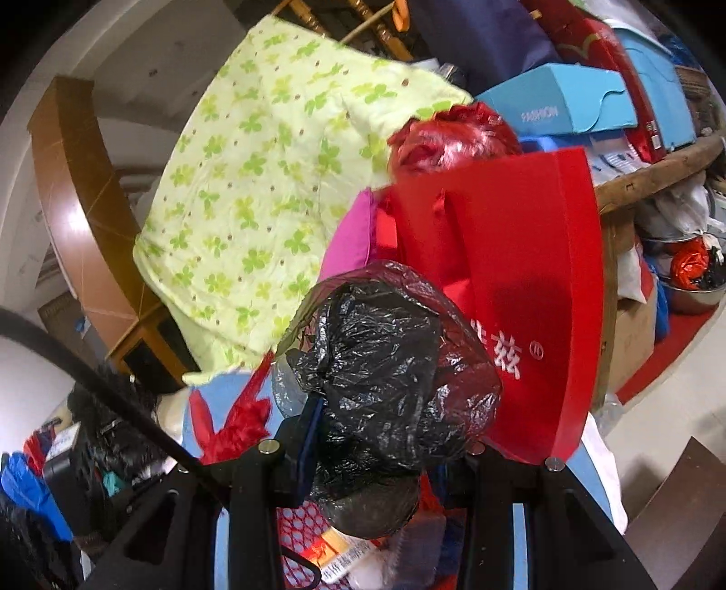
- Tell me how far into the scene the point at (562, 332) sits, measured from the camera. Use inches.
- Approximately 6.0 in.
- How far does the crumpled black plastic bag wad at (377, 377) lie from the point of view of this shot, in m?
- Approximately 0.095 m.
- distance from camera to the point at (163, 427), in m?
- Approximately 0.858 m.
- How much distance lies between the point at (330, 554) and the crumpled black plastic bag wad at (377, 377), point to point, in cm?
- Approximately 24.0 cm.
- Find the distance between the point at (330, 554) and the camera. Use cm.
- Approximately 20.0 cm.
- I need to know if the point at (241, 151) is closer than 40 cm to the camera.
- No.
